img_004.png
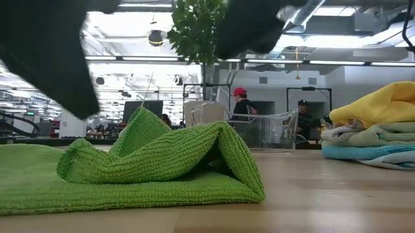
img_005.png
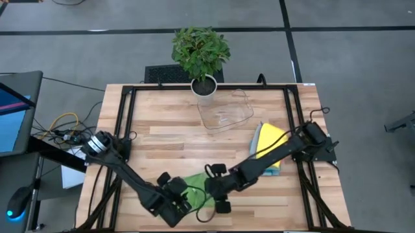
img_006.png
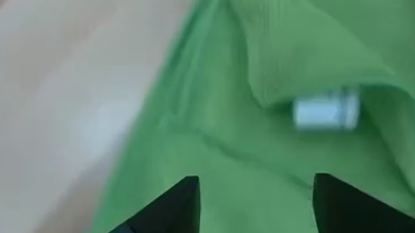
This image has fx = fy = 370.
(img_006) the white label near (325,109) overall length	0.03 m
